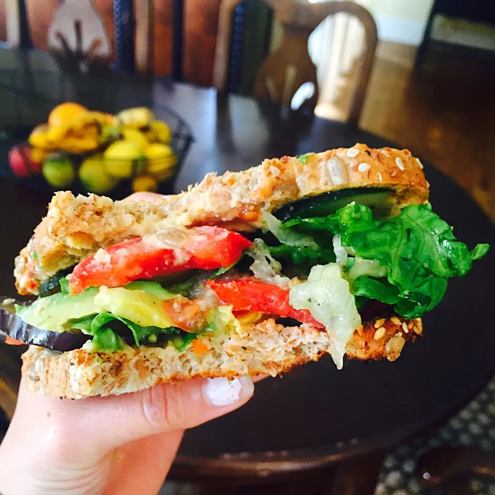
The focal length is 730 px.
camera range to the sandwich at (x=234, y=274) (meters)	0.214
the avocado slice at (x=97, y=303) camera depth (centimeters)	19.8
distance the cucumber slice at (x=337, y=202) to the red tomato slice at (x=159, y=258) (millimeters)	52
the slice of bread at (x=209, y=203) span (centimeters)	11.4
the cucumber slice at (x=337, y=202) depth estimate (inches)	8.0
